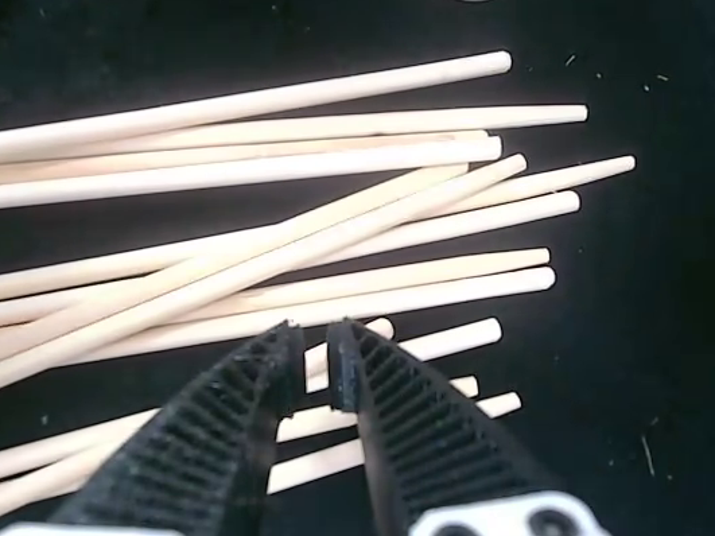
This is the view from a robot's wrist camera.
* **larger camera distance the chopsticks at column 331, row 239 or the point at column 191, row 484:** The chopsticks at column 331, row 239
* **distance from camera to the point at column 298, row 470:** 151 millimetres
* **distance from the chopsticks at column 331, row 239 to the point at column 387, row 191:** 20 millimetres
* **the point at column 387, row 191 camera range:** 163 millimetres
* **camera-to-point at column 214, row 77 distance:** 165 millimetres
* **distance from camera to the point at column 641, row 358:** 160 millimetres
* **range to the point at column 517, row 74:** 170 millimetres
